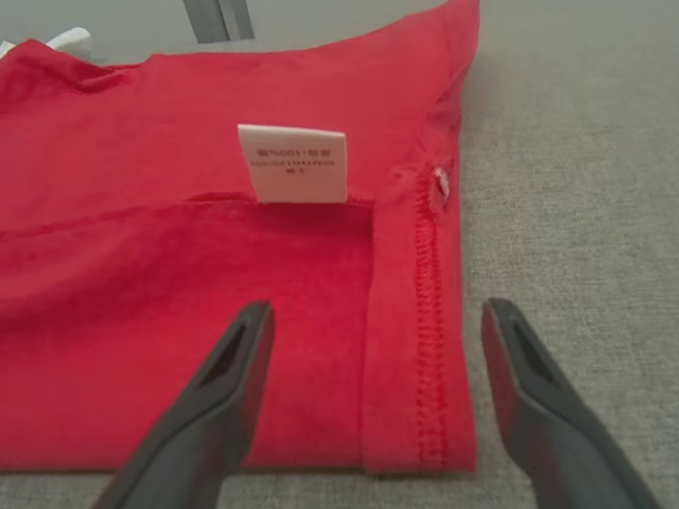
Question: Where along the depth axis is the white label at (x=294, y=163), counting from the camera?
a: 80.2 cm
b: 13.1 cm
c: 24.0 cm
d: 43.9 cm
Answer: b

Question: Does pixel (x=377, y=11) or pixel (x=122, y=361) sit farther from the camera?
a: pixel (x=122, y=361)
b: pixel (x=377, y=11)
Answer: b

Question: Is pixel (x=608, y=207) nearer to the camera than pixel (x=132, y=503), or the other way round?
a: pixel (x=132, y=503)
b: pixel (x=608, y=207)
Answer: a

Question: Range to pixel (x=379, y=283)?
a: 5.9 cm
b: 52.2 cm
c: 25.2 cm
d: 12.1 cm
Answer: d

